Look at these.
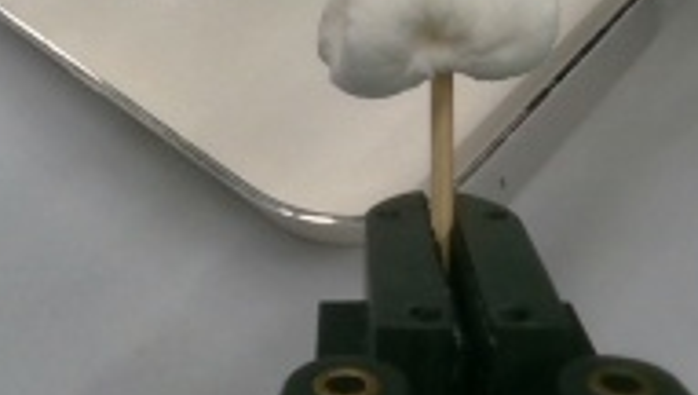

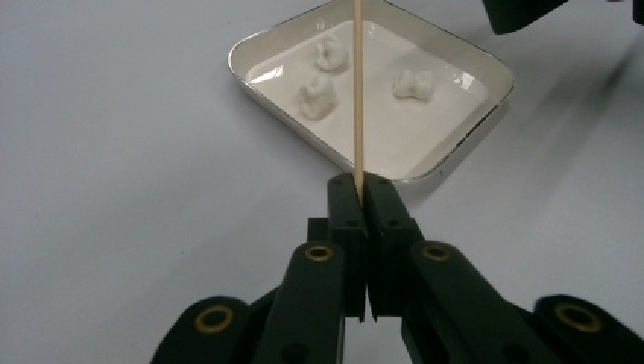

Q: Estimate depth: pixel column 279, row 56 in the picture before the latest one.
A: The distance between the lens and pixel column 279, row 56 in the picture before the latest one is 194 millimetres.
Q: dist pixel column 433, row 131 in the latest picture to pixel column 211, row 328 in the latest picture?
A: The actual distance between pixel column 433, row 131 in the latest picture and pixel column 211, row 328 in the latest picture is close to 186 millimetres.
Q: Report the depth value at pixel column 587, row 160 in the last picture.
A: The camera depth at pixel column 587, row 160 in the last picture is 206 millimetres.
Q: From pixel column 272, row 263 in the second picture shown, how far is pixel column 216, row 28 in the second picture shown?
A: The real-world distance between pixel column 272, row 263 in the second picture shown and pixel column 216, row 28 in the second picture shown is approximately 201 millimetres.
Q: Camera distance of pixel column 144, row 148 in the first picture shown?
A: Measured from the camera, pixel column 144, row 148 in the first picture shown is 179 millimetres away.
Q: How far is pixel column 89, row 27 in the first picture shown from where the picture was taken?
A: The distance from the camera to pixel column 89, row 27 in the first picture shown is 198 millimetres.
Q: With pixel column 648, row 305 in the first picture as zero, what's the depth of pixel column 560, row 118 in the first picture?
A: Along the optical axis, pixel column 560, row 118 in the first picture lies beyond pixel column 648, row 305 in the first picture by 29 millimetres.
